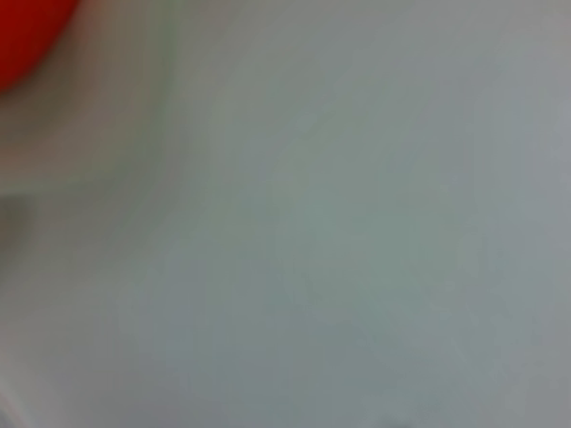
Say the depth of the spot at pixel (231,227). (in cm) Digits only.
21.4
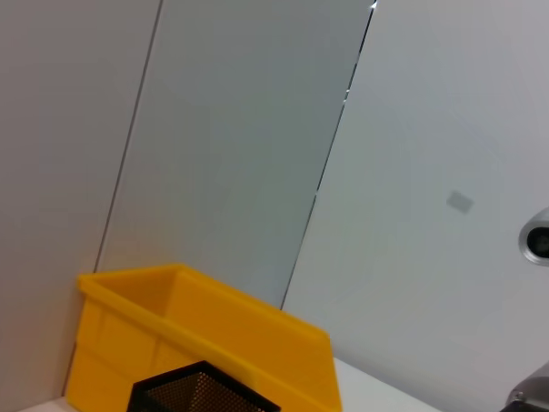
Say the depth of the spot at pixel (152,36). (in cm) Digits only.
46.9
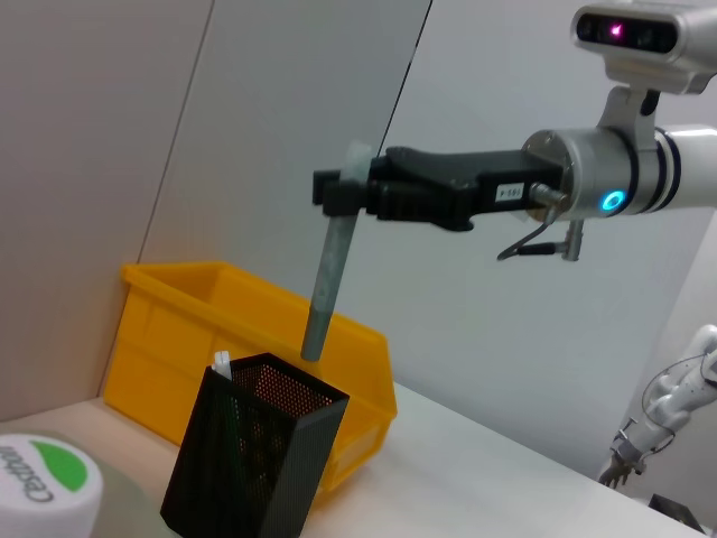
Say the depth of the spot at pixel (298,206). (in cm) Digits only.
76.7
